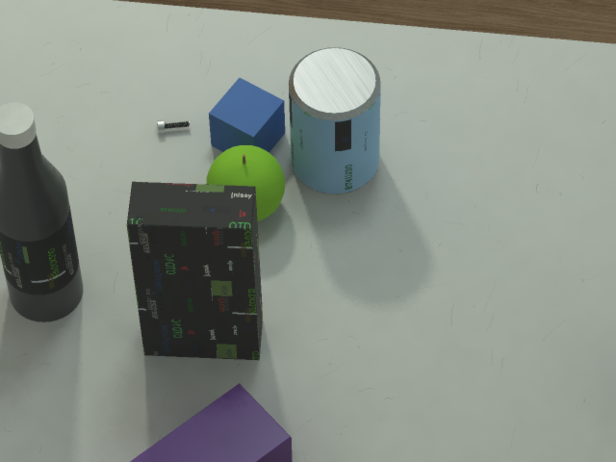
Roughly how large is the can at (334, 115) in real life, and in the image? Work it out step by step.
Actual span: about 12.6 cm
Edge pixels: (334, 47), (334, 193)
Span in pixels = 193 - 47 = 146 px
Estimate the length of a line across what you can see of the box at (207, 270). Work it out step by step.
Actual span: about 9.5 cm
Edge pixels: (133, 270), (259, 270)
Span in pixels = 259 - 133 = 126 px
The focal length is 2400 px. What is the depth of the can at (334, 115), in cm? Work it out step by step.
Depth = focal length * actual span / span in pixels = 2400 * 12.6 / 146 = 207.1 cm
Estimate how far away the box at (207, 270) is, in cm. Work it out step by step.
Depth = focal length * actual span / span in pixels = 2400 * 9.5 / 126 = 181.0 cm
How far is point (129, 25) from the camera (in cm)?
210.1
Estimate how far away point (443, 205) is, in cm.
198.7
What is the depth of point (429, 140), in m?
2.02
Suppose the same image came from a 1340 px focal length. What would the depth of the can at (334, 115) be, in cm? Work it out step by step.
Depth = focal length * actual span / span in pixels = 1340 * 12.6 / 146 = 115.6 cm
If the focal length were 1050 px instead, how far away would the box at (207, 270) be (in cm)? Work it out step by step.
Depth = focal length * actual span / span in pixels = 1050 * 9.5 / 126 = 79.2 cm
